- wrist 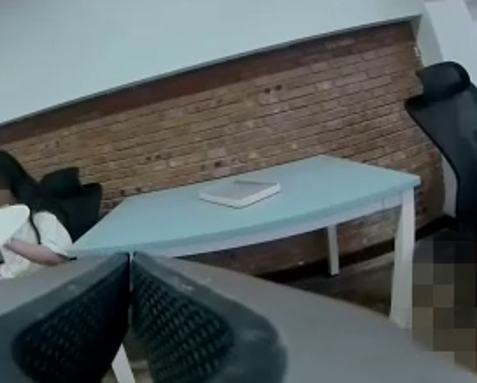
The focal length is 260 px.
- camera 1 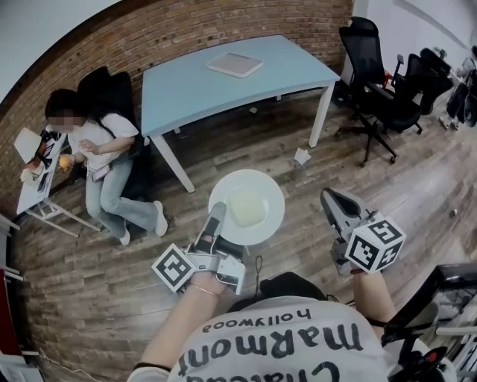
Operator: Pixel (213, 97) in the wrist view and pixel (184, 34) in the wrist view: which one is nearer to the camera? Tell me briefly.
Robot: Should be pixel (184, 34) in the wrist view.
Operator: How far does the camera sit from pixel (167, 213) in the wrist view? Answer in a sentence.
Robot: It's 1.09 m away.
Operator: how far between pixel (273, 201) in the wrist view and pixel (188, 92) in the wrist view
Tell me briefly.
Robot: About 0.87 m, straight-line.
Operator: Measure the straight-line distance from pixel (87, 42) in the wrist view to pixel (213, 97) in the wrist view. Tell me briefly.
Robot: About 0.84 m, straight-line.
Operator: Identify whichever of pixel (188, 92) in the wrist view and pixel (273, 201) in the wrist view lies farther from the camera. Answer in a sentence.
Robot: That's pixel (188, 92) in the wrist view.
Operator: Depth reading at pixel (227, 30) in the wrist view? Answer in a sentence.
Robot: Pixel (227, 30) in the wrist view sits about 1.31 m away.
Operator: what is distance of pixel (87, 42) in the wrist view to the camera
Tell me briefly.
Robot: About 1.20 m from the camera.
